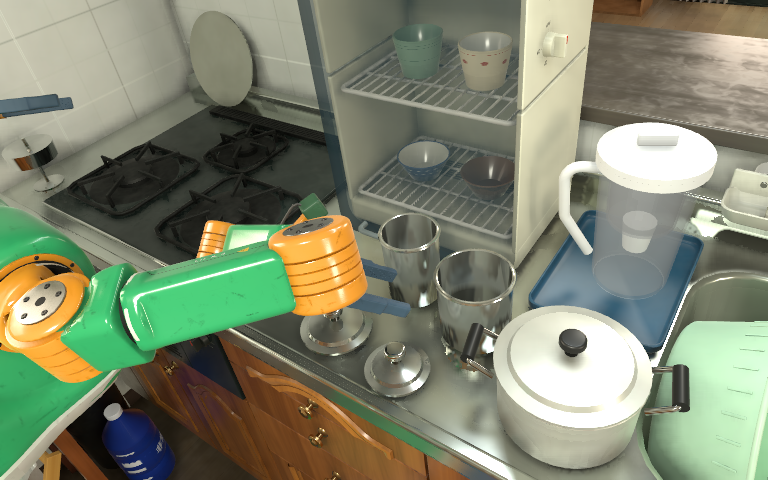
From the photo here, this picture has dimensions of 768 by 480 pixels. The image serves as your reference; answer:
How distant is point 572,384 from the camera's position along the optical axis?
64.1cm

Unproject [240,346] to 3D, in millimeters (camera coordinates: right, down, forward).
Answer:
(-238, 176, 937)

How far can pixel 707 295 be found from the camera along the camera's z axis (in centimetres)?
90.8

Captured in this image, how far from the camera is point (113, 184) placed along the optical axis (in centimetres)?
130.6

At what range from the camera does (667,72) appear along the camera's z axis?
1.038m

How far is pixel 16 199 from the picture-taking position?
133.0 centimetres

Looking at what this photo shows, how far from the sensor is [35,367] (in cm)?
53.4

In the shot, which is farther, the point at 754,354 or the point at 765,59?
the point at 765,59

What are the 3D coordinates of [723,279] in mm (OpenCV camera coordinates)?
(538, 63, 896)

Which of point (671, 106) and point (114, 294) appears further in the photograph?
point (671, 106)

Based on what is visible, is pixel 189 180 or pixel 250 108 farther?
pixel 250 108

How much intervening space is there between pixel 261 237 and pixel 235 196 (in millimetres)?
690

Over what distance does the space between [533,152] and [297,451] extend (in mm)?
770

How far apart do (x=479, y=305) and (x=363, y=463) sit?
414mm

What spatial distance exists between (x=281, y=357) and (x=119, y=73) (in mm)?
1057

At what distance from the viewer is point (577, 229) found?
2.843 feet

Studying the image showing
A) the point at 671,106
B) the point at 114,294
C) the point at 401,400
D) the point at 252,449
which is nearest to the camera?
the point at 114,294

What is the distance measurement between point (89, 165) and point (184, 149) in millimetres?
247

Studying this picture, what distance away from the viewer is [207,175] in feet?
4.242

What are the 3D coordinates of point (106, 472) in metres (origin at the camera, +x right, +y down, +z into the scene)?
(-0.836, 0.700, 1.704)

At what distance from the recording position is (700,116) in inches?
35.74

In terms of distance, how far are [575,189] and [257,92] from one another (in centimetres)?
88.7

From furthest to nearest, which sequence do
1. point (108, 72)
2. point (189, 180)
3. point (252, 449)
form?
point (108, 72), point (252, 449), point (189, 180)
